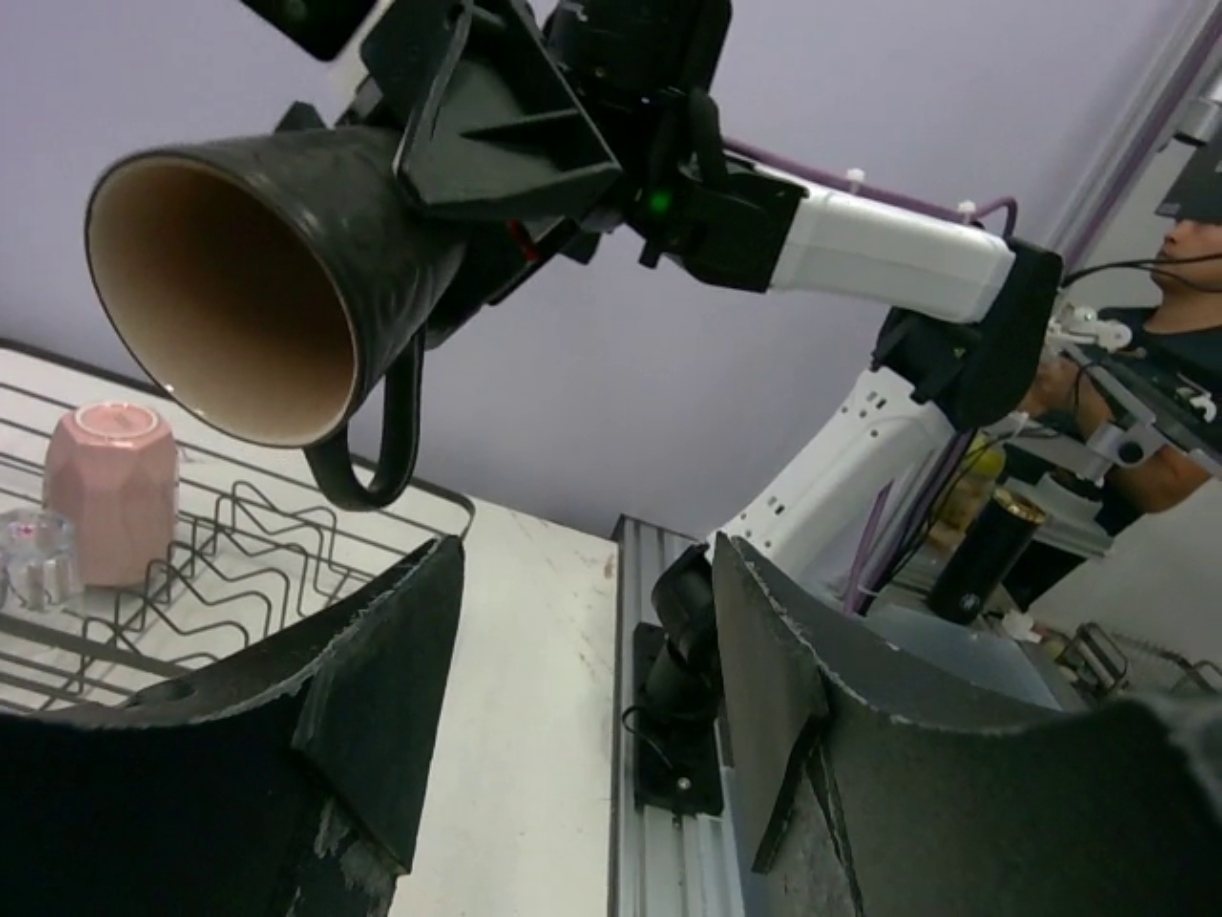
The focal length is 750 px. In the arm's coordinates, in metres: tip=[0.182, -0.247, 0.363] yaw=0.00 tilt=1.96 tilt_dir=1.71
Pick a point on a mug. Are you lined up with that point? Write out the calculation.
Mug: at (270, 277)
Where the gripper would land, going straight down: below the picture
Gap right in the picture ≈ -0.100 m
Gap up in the picture ≈ 0.087 m
Picture right, in the arm's axes = (cos(yaw), sin(yaw)) = (cos(0.00), sin(0.00)) = (1.000, 0.000)
Picture up, in the arm's axes = (-sin(yaw), cos(yaw)) = (0.000, 1.000)
Move = gap right × picture right + gap up × picture up = -0.100 × (1.000, 0.000) + 0.087 × (0.000, 1.000) = (-0.100, 0.087) m
New position = tip + move = (0.182, -0.247) + (-0.100, 0.087) = (0.082, -0.160) m
Length of the move = √((-0.100)² + 0.087²) = 0.133 m
Lined up (within 0.02 m)? 0.133 ≥ 0.02, so no
